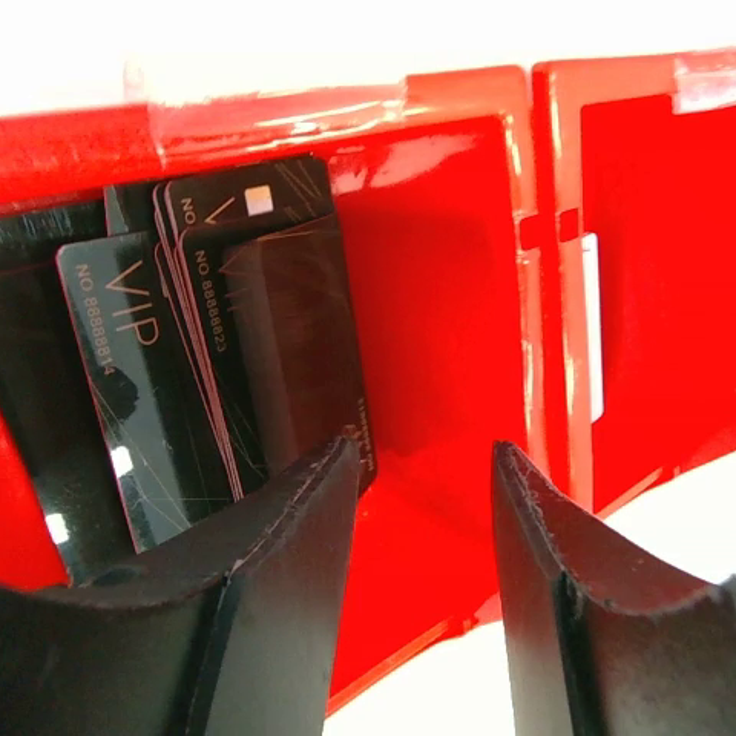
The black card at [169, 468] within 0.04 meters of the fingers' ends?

no

